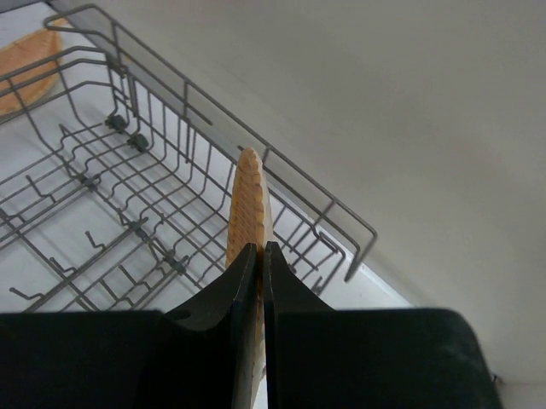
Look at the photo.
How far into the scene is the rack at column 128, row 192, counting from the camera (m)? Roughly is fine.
0.54

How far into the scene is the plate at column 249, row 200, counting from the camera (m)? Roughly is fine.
0.17

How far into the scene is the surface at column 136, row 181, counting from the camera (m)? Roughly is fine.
0.55

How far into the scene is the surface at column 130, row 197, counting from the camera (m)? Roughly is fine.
0.53

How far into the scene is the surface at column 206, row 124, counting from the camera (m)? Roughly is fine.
0.63

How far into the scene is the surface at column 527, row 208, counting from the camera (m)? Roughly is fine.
0.37

